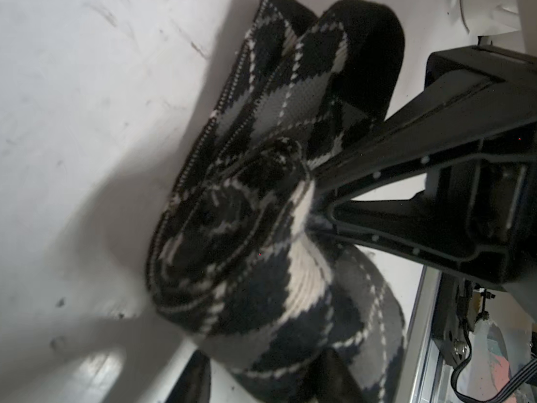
- How far is the roll at pixel (232,240) from the end of the gripper fingers?
- About 3.8 centimetres from the roll at pixel (232,240).
